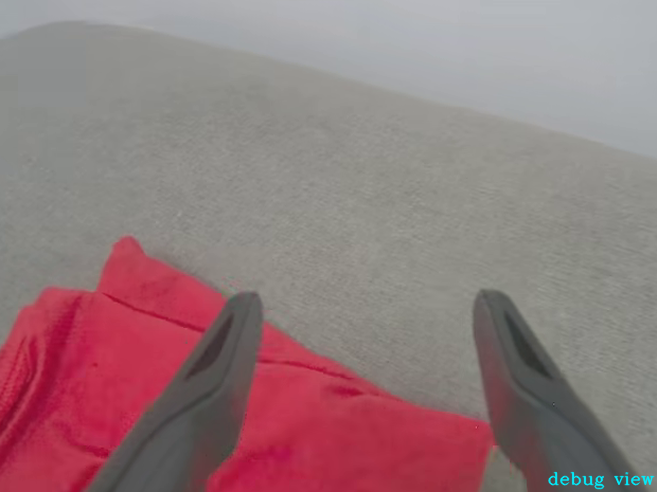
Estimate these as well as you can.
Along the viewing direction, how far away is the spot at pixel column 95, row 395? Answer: 0.230 m
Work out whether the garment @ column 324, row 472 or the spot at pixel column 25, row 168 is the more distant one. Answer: the spot at pixel column 25, row 168
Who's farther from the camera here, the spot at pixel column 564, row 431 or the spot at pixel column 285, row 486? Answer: the spot at pixel column 285, row 486
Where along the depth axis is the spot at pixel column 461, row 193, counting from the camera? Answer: 0.332 m
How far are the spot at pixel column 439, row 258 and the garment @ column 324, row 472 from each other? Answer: 0.143 m
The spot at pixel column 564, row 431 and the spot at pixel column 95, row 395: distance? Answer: 0.205 m
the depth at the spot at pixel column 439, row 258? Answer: 0.297 m
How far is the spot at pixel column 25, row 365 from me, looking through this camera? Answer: 0.234 m
